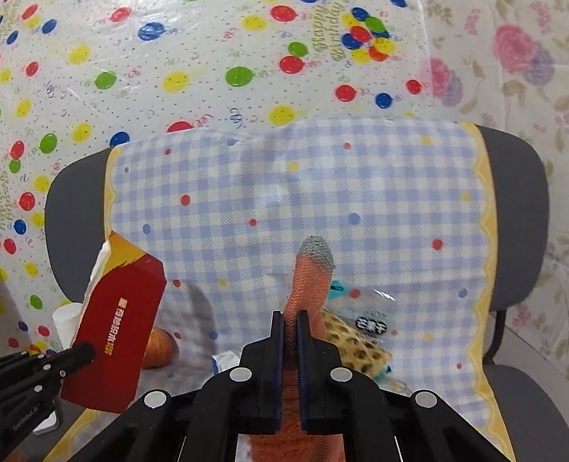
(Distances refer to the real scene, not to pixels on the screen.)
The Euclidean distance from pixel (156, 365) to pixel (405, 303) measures 396 millimeters.
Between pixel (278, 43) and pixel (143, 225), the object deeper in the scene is pixel (278, 43).
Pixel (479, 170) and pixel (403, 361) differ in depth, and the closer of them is pixel (479, 170).
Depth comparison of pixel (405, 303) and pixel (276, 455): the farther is pixel (405, 303).
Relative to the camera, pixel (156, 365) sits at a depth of 375 millimeters.
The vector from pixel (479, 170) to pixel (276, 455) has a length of 390 millimeters.
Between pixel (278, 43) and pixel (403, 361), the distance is 609 millimeters.
